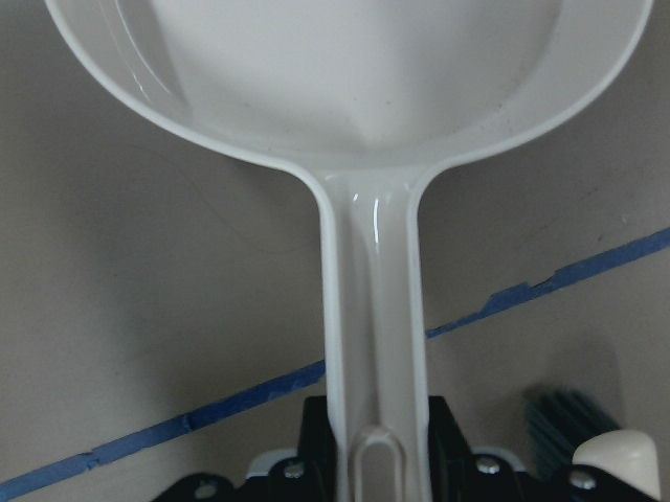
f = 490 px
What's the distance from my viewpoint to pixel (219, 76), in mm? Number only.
192
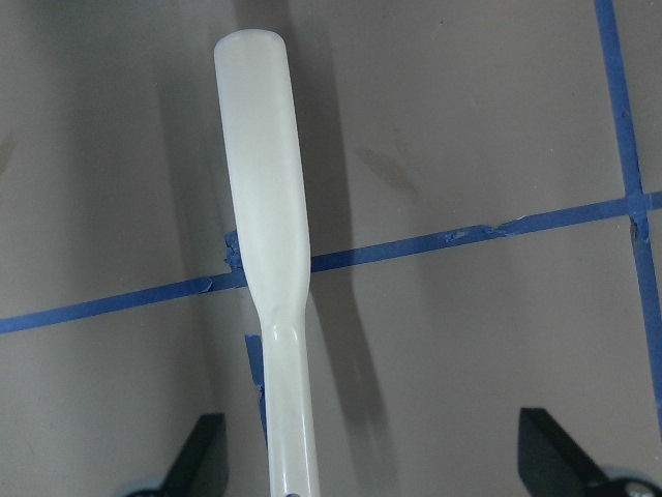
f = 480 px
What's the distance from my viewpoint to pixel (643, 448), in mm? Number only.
284
